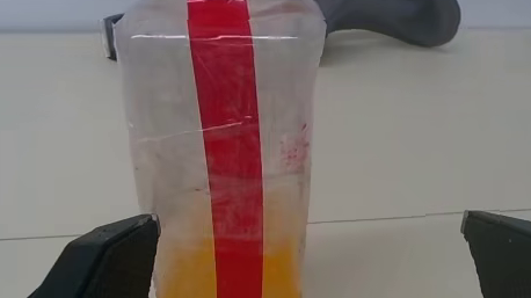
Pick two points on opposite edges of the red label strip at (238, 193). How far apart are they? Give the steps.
True size ~ 1.2 cm
Opposite edges: (211, 196), (263, 192)
Apparent size = sqrt((263 - 211)**2 + (196 - 192)**2) = 52 px
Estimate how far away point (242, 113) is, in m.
0.10
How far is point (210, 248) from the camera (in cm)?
11.6
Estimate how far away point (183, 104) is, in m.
0.10
